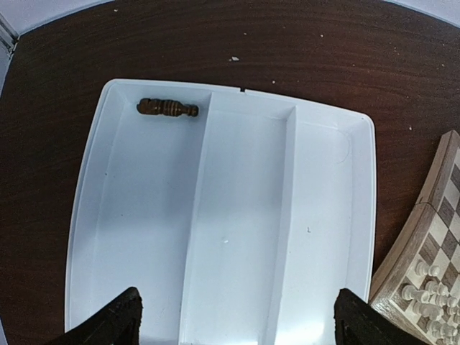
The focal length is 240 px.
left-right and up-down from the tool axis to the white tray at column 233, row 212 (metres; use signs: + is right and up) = -0.005, -0.034
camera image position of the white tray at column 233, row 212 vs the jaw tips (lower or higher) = higher
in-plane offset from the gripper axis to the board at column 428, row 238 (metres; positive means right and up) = 0.218, -0.062
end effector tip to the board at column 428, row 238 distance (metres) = 0.249
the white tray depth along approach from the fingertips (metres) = 0.129
